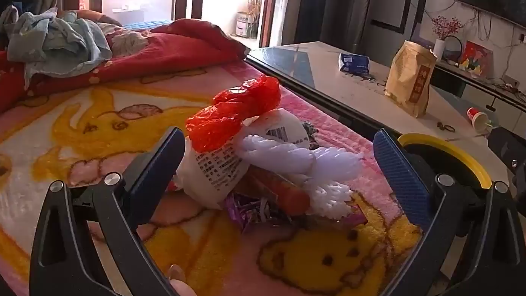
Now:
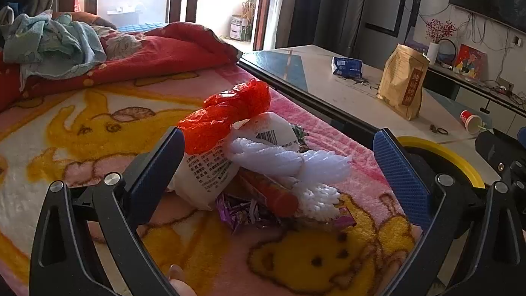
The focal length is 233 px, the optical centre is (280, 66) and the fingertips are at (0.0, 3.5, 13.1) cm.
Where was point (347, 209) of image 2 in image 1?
[358, 207]
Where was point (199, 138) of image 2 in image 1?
[209, 135]
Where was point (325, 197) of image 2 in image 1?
[338, 195]
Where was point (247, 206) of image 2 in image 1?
[257, 204]
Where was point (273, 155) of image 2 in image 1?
[285, 152]
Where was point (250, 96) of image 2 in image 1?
[260, 92]
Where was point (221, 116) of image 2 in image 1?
[231, 112]
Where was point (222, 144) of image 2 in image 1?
[232, 141]
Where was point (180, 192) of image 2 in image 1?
[189, 190]
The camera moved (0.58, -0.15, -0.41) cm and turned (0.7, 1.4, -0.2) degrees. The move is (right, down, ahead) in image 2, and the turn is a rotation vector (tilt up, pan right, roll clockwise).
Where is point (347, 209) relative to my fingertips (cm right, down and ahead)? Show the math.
In image 1: (358, 207)
Lens distortion: too large to triangulate
Depth by eye ≈ 21.2 cm
Right of the camera ≈ 7.3 cm
Down from the camera ≈ 15.7 cm
From the fingertips = (right, down, depth) - fingertips = (7.3, 15.7, 21.2) - (0.0, 3.5, 13.1) = (7.3, 12.2, 8.1) cm
Between the fingers? no
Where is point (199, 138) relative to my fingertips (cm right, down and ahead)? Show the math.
In image 1: (209, 135)
Lens distortion: small
Corrected for the turn = (209, 135) rotated by (-0.7, -1.4, 0.2) degrees = (202, 138)
Disparity in x = 202 - 199 = 3 px, too small to triangulate
Depth by eye ≈ 19.6 cm
Right of the camera ≈ -7.4 cm
Down from the camera ≈ 6.6 cm
From the fingertips = (right, down, depth) - fingertips = (-7.4, 6.6, 19.6) - (0.0, 3.5, 13.1) = (-7.4, 3.1, 6.5) cm
Between the fingers? no
